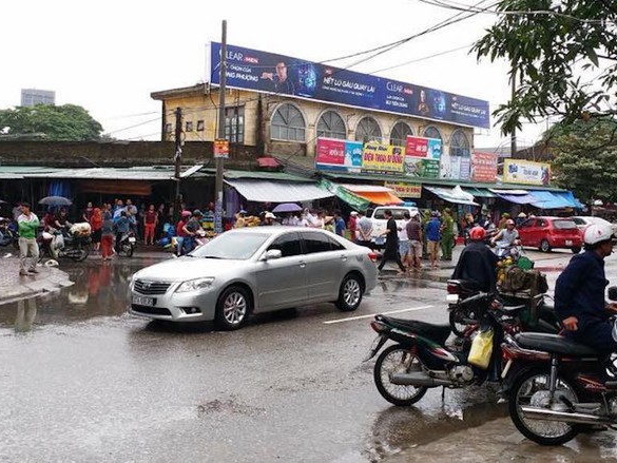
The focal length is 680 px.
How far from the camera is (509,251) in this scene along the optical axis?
51.2ft

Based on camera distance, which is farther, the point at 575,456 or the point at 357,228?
the point at 357,228

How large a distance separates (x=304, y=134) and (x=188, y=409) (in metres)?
26.5

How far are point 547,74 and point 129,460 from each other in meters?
5.11

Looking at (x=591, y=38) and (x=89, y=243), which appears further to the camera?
(x=89, y=243)

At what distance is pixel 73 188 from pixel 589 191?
1216 inches

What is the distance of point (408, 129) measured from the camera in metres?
37.8

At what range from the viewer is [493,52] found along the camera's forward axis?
262 inches

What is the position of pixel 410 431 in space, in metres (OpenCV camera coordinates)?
(0.90, 1.77, 5.97)

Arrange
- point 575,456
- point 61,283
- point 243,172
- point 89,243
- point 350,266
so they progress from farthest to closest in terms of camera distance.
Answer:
point 243,172, point 89,243, point 61,283, point 350,266, point 575,456

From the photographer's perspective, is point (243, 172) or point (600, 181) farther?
point (600, 181)

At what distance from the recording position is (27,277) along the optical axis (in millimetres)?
15532

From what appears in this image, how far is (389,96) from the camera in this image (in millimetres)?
35815

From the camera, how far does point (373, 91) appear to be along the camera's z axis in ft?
114

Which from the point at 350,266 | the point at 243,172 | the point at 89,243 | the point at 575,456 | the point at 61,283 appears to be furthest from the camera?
the point at 243,172

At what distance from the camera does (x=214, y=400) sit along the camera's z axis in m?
6.61

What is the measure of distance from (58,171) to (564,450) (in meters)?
25.7

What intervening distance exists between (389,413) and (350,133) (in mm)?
28605

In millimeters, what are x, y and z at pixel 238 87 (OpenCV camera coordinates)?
(-2950, -6127, 28756)

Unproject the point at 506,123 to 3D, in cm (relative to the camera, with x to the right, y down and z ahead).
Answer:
(194, -105, 661)

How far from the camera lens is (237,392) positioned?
688 cm

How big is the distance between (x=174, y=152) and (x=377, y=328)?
2255 cm

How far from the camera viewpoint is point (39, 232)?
22668mm
